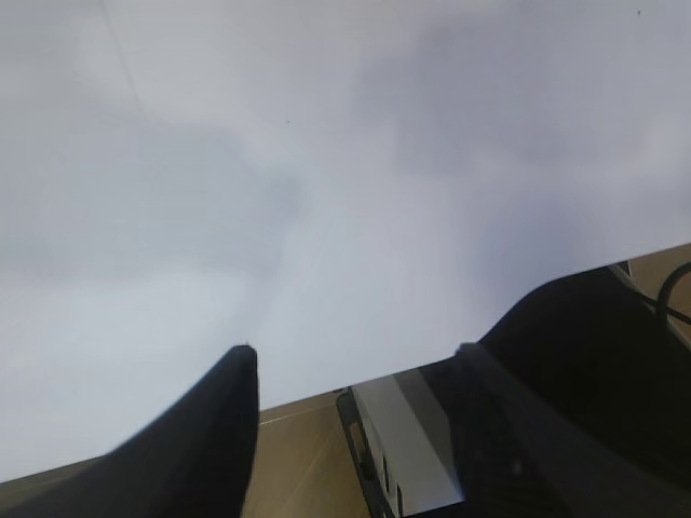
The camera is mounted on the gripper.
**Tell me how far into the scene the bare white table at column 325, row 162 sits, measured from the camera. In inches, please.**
9.2 in, roughly.

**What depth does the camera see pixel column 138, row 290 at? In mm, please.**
234 mm from the camera.

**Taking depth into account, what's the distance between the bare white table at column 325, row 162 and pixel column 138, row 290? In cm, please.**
They're about 10.0 cm apart.

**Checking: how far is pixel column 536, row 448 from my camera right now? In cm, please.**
Looks like 7.8 cm.

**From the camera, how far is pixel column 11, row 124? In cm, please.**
21.7 cm.

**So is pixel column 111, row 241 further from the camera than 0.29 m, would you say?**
No.

